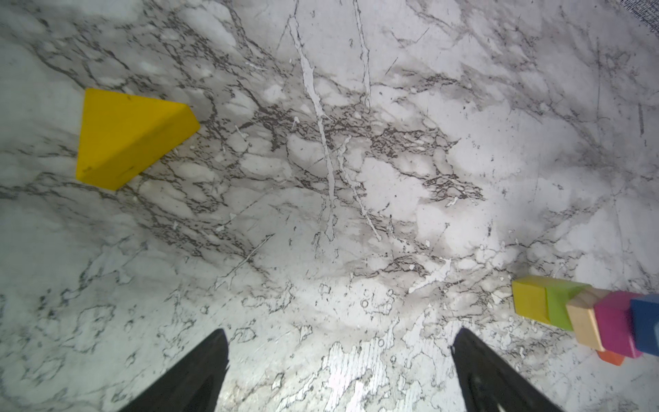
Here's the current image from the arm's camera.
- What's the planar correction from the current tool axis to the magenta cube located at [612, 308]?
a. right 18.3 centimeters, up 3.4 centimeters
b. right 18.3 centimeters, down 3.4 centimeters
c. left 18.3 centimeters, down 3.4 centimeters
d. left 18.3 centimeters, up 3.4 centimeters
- b
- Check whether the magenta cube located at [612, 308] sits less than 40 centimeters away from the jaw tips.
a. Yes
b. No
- a
